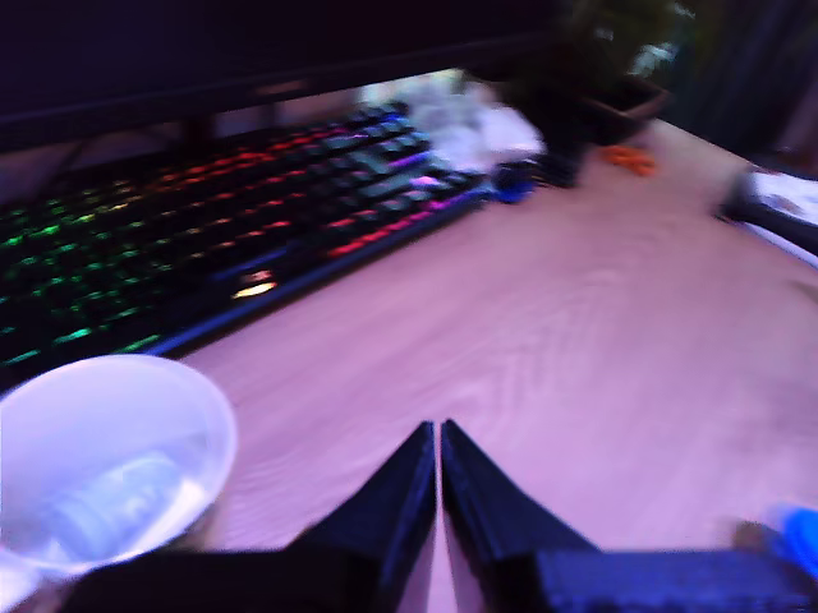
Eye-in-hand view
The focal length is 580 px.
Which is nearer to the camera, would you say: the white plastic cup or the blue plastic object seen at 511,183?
the white plastic cup
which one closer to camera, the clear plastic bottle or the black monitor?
the clear plastic bottle
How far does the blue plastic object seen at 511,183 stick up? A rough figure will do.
2 centimeters
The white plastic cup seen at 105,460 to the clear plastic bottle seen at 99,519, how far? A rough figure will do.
3 centimeters
